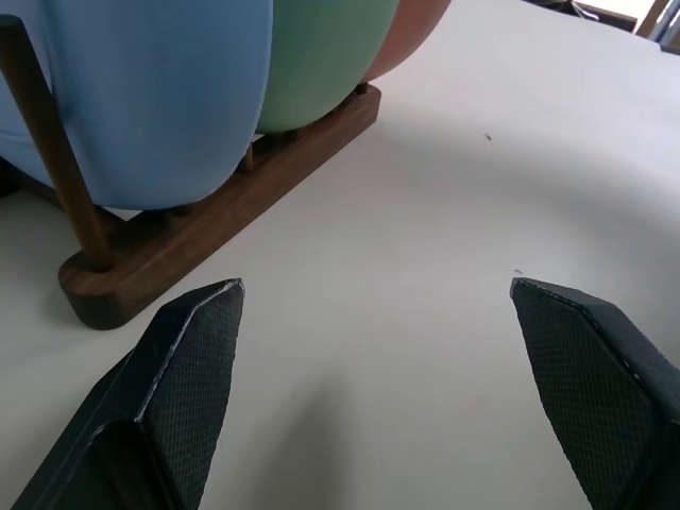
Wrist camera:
Measured from the camera, is pixel (196, 449) farther than pixel (269, 209)? True or false? false
Pixel (531, 288) vs pixel (109, 431): how much deeper into the scene is the first? Answer in a sentence. Seen from the camera, pixel (531, 288) lies further off than pixel (109, 431) by about 0.037 m.
What's the z-distance of pixel (531, 317) from the camera? Answer in a sentence. In camera coordinates, pixel (531, 317) has a depth of 0.094 m.
Can you tell how far pixel (267, 204) is from the camera? Answer in a sentence. The camera depth at pixel (267, 204) is 0.211 m.
i need the depth for pixel (157, 325)
Answer in a sentence. From the viewpoint of this photo, pixel (157, 325) is 0.072 m away.
